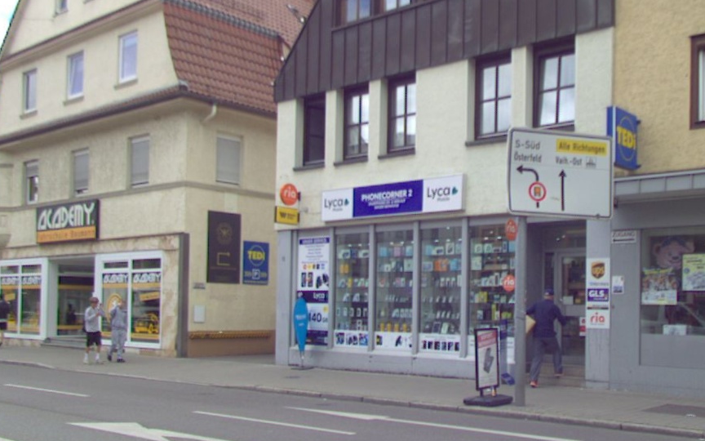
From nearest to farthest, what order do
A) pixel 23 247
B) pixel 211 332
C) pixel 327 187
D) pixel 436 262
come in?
1. pixel 436 262
2. pixel 327 187
3. pixel 211 332
4. pixel 23 247

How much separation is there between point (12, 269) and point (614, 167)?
78.6 feet

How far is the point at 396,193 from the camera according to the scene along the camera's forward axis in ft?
56.5

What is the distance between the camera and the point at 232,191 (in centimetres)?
2387

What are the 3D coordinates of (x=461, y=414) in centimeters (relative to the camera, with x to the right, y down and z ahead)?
(156, 270, 1144)

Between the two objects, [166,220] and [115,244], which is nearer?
[166,220]

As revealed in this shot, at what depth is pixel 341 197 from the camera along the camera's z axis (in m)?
18.4

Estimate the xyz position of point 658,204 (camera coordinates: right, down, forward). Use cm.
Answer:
(509, -25, 1339)

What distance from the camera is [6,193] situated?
98.5ft

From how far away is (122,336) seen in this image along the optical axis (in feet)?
71.3

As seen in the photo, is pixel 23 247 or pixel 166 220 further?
pixel 23 247

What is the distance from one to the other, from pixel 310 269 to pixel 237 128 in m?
6.60

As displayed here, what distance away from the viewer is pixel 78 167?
27.2 m

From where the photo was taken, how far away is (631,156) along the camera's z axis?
13.6 m

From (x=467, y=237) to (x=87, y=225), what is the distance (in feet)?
41.6

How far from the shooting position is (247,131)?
24454 millimetres

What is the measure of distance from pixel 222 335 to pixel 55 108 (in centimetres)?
1057

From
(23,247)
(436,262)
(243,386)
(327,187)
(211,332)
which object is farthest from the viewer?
(23,247)

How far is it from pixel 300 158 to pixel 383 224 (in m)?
3.27

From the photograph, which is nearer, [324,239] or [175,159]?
[324,239]

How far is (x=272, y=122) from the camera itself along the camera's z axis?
24.6 metres

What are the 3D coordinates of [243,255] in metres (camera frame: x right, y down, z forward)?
(-3.19, 1.00, 24.07)

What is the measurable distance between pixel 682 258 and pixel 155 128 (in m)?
15.7
